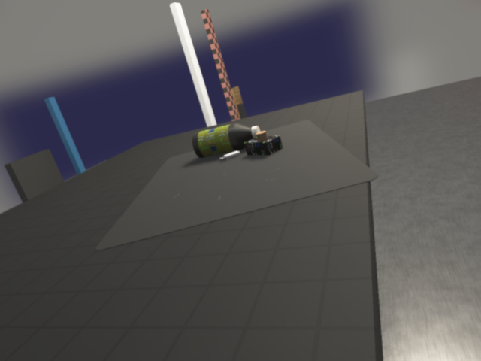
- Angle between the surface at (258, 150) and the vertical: 0°
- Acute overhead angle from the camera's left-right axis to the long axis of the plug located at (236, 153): 17°
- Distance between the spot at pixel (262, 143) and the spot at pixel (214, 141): 154 mm
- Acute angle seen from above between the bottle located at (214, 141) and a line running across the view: 16°
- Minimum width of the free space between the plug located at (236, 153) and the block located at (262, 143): 24 mm
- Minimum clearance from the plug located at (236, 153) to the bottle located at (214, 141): 23 mm
